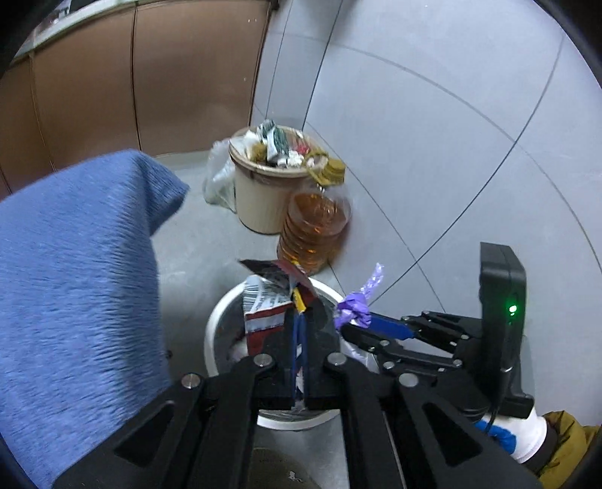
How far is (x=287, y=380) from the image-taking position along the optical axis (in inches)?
2.88

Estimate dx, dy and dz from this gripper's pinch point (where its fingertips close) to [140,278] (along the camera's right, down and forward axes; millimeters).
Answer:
(-122, -15, 19)

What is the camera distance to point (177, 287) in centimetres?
58.9

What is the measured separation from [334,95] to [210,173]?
45.8 centimetres

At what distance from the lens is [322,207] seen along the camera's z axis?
0.570 metres

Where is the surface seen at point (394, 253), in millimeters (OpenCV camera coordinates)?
(212, 1, 476)

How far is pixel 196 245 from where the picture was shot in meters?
0.682

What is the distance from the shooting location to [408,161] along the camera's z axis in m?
0.387

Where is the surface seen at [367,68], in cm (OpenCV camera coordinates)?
(16.1, -43.2, 39.5)

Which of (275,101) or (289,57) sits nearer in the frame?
(289,57)

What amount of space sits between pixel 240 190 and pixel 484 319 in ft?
2.146

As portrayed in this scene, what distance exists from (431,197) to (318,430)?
0.579 m

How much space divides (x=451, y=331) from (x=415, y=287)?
293mm

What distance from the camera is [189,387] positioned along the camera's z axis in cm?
6.1

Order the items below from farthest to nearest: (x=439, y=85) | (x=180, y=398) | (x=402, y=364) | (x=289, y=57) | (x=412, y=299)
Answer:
(x=289, y=57) → (x=412, y=299) → (x=439, y=85) → (x=402, y=364) → (x=180, y=398)

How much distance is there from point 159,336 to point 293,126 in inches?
30.09

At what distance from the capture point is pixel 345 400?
0.063 metres

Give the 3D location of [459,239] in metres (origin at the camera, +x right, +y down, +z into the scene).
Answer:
(0.273, -0.022, 0.321)

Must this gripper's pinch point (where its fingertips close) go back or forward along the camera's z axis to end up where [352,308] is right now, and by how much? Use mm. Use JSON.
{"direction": "forward", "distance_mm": 74}

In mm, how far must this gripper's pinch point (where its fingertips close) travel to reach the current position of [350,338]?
88

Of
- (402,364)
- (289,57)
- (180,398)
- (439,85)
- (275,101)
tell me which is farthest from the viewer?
(275,101)

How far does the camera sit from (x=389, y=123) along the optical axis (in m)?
0.400

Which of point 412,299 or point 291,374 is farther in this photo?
point 412,299

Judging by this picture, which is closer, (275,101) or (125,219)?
(125,219)

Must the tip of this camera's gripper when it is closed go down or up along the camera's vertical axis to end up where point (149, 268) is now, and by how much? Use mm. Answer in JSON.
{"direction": "up", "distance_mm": 21}

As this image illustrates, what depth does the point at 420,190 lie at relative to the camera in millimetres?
378

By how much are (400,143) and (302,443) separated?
0.707 meters
